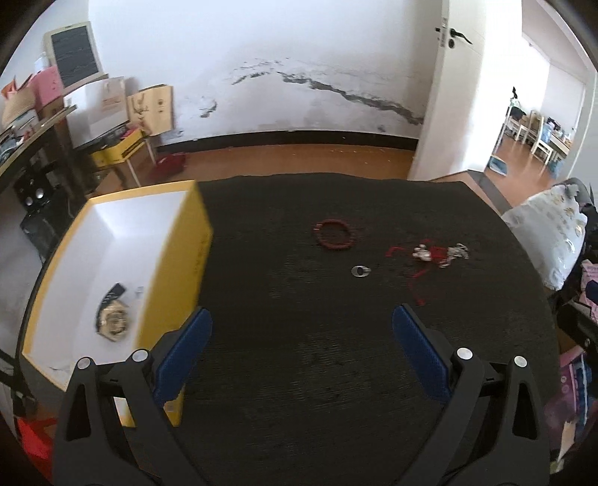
The spot at (158, 237) and the spot at (136, 293): which one is nearer to the camera?
(1) the spot at (136, 293)
(2) the spot at (158, 237)
-> 1
Estimate how far the spot at (172, 149) lies from the spot at (286, 199) in the physical scene.
(1) 30.3 inches
(2) 61.0 inches
(3) 43.0 inches
-> 2
Could you work out the distance between the spot at (158, 237) and the spot at (136, 293)?
(1) 1.6 inches
(2) 2.7 inches
(3) 4.5 inches
-> 3
Camera-to-spot at (130, 184) range?
(1) 24.7 inches
(2) 74.3 inches
(3) 42.9 inches
(4) 128.8 inches
-> 3
how far is it the spot at (132, 177) to the spot at (236, 311)
(1) 101.3 inches
(2) 197.1 inches
(3) 52.1 inches
(4) 26.8 inches
-> 3
